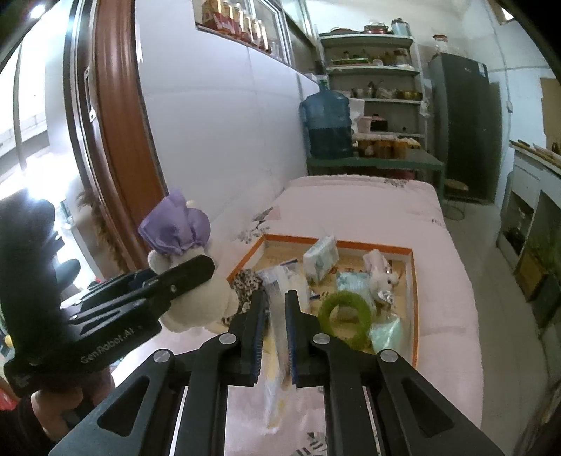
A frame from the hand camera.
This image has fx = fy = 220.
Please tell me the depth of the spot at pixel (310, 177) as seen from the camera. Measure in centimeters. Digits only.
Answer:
79
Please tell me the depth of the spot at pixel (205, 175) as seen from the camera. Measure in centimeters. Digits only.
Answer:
44
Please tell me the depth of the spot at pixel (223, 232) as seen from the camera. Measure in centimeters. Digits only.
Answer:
52
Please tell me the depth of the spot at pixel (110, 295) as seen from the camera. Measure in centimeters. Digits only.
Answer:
13
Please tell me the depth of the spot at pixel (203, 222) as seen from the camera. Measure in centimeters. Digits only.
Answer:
16
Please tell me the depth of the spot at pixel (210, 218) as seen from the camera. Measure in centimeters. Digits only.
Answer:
47
